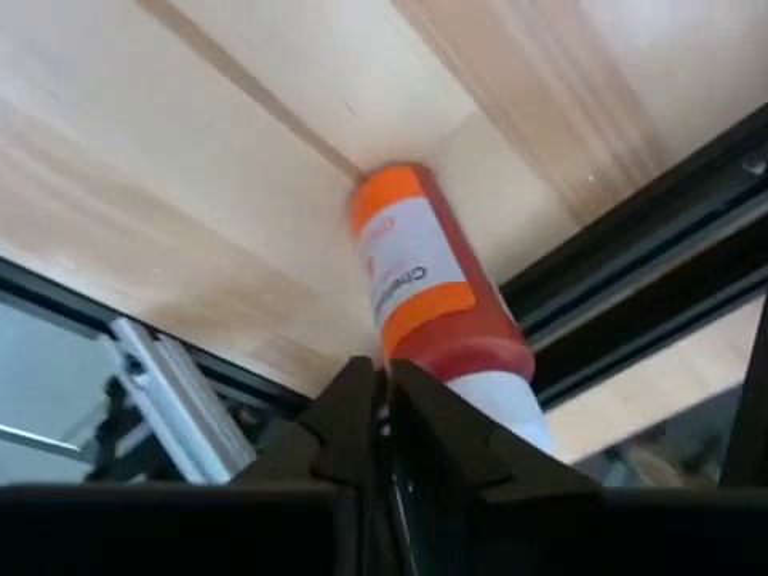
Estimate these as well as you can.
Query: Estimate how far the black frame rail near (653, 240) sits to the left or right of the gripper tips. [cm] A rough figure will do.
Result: 11 centimetres right
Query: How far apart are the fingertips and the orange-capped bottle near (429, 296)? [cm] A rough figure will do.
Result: 3 centimetres
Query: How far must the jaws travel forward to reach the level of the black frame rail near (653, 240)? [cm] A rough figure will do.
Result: 9 centimetres
